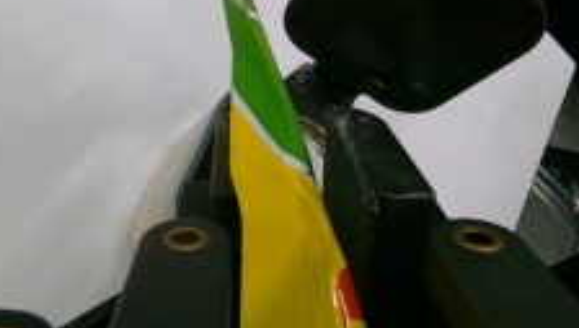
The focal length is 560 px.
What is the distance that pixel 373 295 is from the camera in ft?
0.280

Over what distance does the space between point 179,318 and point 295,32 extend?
0.167 m

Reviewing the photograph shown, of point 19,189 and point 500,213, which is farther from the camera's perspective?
point 500,213

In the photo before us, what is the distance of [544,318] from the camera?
0.065 meters

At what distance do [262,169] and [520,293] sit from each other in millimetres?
43

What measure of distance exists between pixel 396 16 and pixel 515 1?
3.8cm

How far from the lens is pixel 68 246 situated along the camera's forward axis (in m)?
0.242

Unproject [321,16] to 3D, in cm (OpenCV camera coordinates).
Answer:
(1.1, -5.4, 20.6)

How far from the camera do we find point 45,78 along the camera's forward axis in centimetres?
25.6

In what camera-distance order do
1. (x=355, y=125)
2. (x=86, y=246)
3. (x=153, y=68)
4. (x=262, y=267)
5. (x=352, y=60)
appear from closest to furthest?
1. (x=262, y=267)
2. (x=355, y=125)
3. (x=352, y=60)
4. (x=86, y=246)
5. (x=153, y=68)

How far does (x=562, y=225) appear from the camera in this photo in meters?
1.436

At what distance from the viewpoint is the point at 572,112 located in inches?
60.75

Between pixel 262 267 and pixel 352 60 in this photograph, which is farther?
pixel 352 60

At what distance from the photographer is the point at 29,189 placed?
240 mm

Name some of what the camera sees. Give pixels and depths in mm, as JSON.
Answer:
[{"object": "bag", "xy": [288, 311], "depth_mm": 77}]

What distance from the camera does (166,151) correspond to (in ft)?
0.913

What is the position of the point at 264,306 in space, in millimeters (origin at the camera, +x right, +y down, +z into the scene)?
(-4, 19, 78)
